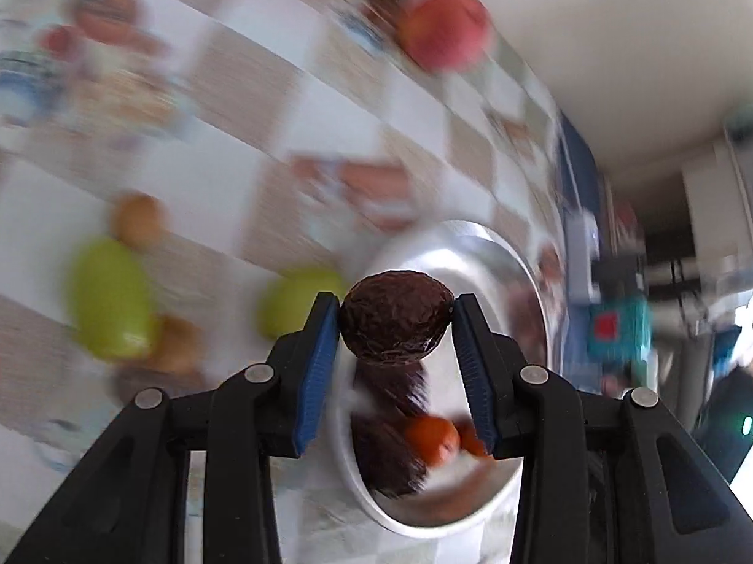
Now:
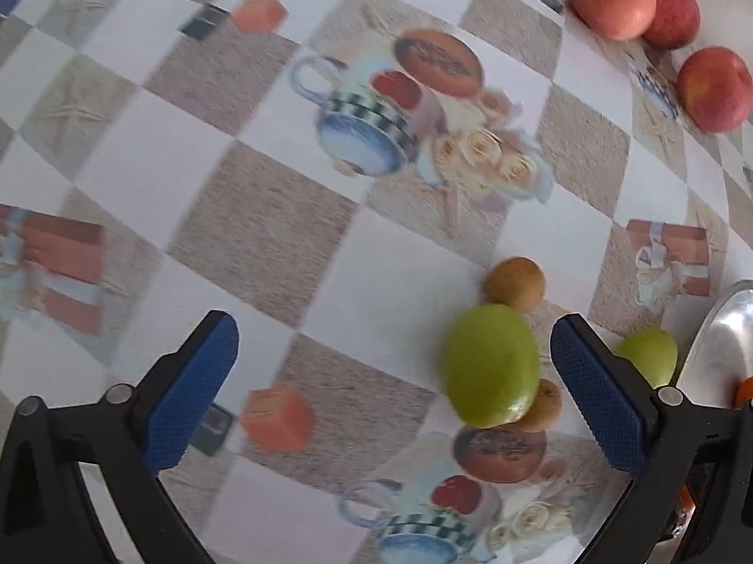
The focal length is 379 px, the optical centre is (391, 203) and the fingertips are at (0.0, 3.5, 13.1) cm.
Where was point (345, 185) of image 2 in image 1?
[4, 137]
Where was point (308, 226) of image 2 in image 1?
out of view
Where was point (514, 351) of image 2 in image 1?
[112, 284]
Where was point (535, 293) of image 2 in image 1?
[147, 227]
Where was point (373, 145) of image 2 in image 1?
[25, 97]
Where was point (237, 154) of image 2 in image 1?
out of view
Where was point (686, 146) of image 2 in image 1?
[396, 85]
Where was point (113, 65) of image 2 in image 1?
out of view
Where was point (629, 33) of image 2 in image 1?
out of view
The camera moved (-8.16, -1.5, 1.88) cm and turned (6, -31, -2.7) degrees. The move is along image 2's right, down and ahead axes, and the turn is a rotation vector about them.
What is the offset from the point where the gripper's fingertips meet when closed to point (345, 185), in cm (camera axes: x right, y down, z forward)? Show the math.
Match in image 1: (4, 137)
Lens distortion: too large to triangulate
Estimated depth: about 16.8 cm
Right of the camera = (x - centre x) * depth / focal length = (345 - 391) * 16.8 / 379 = -2.0 cm
Down from the camera = (y - centre y) * depth / focal length = (185 - 203) * 16.8 / 379 = -0.8 cm
Offset = (right, down, depth) - fingertips = (-2.0, -0.8, 16.8) - (0.0, 3.5, 13.1) = (-2.0, -4.3, 3.7) cm
If I closed now, would that point be between the fingertips? no
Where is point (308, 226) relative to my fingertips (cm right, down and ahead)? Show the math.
Match in image 1: out of view, so can't triangulate
Estimated depth: about 15.9 cm
Right of the camera = (x - centre x) * depth / focal length = (308 - 391) * 15.9 / 379 = -3.5 cm
Down from the camera = (y - centre y) * depth / focal length = (226 - 203) * 15.9 / 379 = 1.0 cm
Offset = (right, down, depth) - fingertips = (-3.5, 1.0, 15.9) - (0.0, 3.5, 13.1) = (-3.5, -2.5, 2.8) cm
If I closed now, would that point be between the fingertips? no
